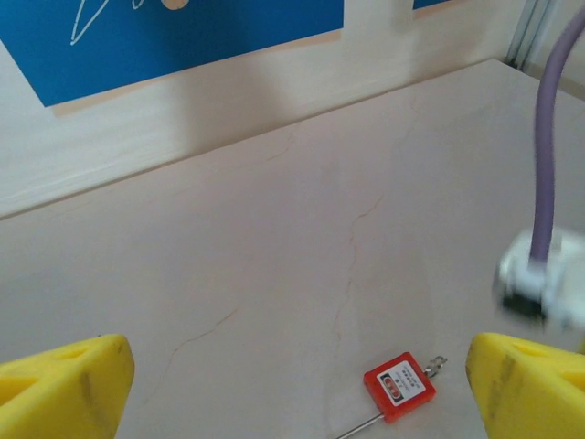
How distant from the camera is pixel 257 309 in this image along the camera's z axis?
370mm

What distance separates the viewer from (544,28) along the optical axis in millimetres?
652

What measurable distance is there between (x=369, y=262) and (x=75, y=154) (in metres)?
0.412

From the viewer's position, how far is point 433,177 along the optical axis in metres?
0.481

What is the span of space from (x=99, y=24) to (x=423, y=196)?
0.435 metres

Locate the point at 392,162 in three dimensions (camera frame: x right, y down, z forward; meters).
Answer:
(0.141, -0.080, 0.509)

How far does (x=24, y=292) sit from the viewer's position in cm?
40.6

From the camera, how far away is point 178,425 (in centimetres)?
30.1

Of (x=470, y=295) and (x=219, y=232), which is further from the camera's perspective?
(x=219, y=232)

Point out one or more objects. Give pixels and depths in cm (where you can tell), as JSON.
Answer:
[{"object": "purple cable", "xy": [546, 155]}, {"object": "key", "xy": [399, 387], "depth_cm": 28.9}]

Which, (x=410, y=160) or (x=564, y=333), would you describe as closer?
(x=564, y=333)

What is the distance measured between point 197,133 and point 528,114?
51.9 cm

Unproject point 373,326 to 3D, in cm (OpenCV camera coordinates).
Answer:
(7.8, 10.5, 34.8)

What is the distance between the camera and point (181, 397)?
31.7 cm

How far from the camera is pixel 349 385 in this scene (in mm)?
313

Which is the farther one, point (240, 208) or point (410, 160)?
point (410, 160)

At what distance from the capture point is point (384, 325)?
1.143ft

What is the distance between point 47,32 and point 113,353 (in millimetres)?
443
